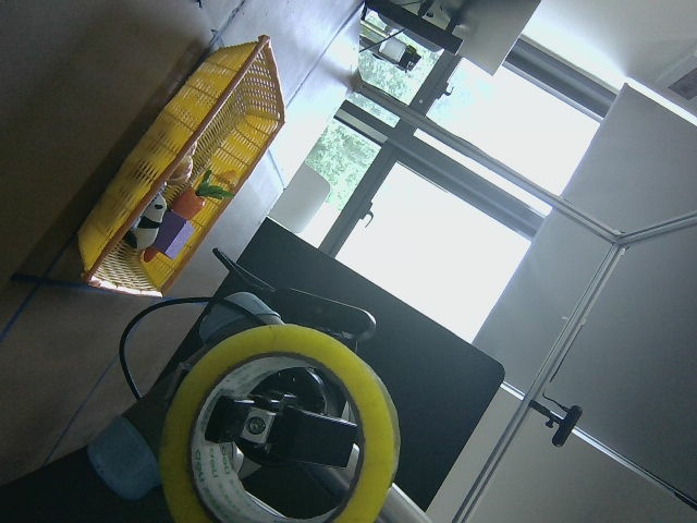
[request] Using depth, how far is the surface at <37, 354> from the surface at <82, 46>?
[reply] roughly 46.8 centimetres
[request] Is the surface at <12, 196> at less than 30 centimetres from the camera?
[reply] no
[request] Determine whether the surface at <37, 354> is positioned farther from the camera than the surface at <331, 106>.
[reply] no
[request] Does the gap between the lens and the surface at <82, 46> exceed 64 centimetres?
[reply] no
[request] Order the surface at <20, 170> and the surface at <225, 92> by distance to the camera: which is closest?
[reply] the surface at <20, 170>
